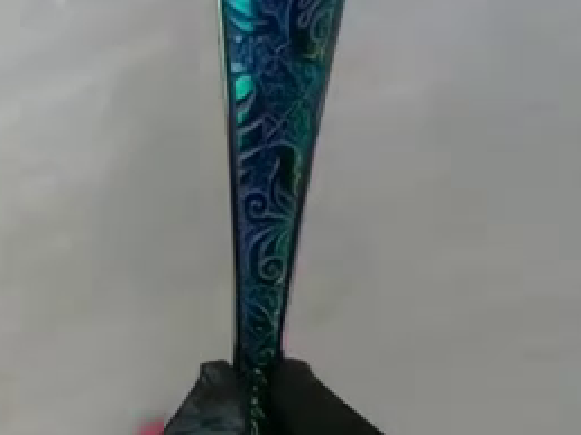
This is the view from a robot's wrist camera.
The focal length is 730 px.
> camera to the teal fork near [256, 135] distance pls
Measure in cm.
Looks like 8.8 centimeters.
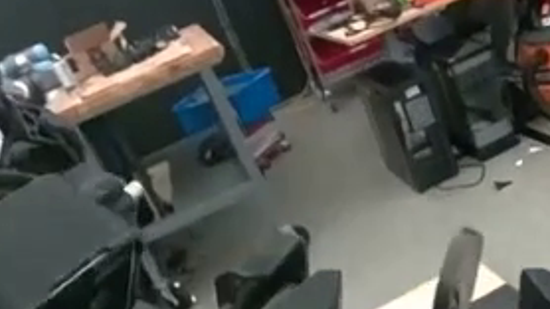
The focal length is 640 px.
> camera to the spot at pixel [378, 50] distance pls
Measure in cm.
Looks like 336.7 centimeters.
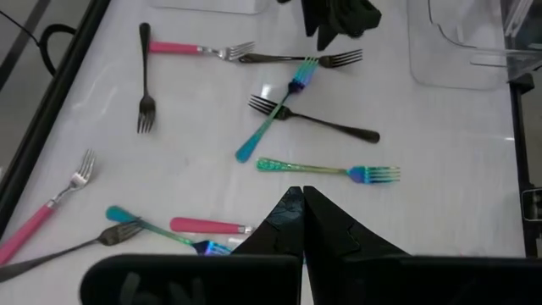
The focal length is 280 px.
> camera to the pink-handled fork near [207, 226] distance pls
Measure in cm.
Looks like 37.8 centimeters.
